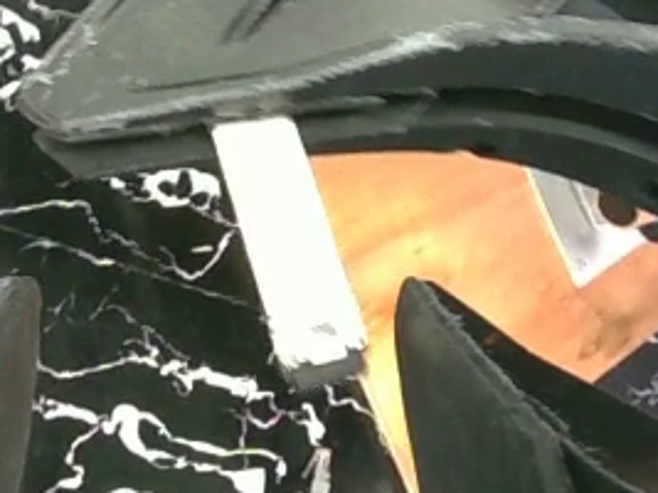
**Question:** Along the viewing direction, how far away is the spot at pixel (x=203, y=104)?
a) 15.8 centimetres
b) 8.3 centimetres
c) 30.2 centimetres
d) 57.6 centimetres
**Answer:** a) 15.8 centimetres

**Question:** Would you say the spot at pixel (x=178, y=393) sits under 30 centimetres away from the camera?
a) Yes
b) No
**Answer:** b) No

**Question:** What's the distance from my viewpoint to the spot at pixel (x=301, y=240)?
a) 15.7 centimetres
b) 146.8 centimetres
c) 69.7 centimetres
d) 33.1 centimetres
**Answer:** a) 15.7 centimetres

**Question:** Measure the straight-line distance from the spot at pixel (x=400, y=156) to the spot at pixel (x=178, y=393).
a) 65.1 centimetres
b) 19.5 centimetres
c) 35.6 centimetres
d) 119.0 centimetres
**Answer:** b) 19.5 centimetres

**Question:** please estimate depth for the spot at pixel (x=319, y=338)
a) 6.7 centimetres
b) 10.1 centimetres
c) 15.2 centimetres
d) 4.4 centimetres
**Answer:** c) 15.2 centimetres

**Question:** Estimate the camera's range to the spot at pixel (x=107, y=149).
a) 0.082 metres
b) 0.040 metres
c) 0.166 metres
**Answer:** c) 0.166 metres

